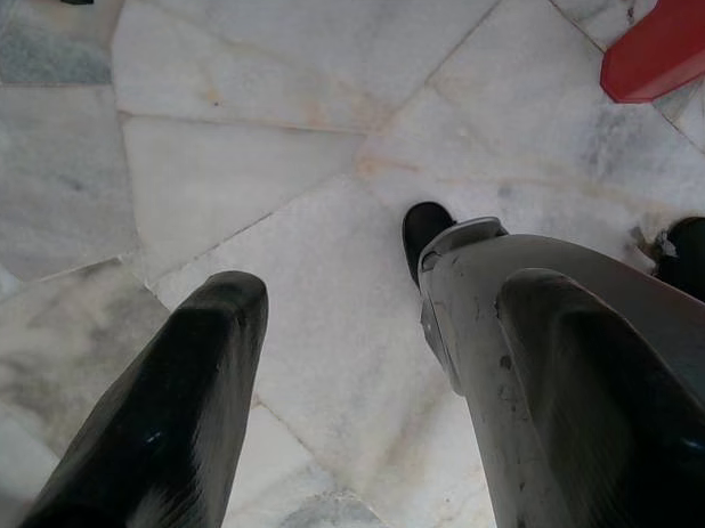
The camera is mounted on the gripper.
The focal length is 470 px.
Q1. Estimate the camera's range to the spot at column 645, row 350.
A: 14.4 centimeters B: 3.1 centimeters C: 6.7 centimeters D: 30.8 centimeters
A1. C

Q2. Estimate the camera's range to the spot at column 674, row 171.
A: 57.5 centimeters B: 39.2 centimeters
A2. A

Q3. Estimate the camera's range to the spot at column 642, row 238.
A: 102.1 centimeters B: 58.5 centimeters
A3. B

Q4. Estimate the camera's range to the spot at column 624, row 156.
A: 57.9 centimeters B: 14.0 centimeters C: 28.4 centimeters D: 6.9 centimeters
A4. A

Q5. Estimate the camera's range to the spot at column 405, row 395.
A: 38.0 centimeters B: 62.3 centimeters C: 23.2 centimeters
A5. B

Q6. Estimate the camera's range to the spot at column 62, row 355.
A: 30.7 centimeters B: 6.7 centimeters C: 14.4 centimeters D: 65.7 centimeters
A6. D

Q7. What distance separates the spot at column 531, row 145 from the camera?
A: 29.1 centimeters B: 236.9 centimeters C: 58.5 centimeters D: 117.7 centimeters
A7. C

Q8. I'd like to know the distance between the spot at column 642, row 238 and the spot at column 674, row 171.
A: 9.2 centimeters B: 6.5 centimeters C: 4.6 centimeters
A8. A

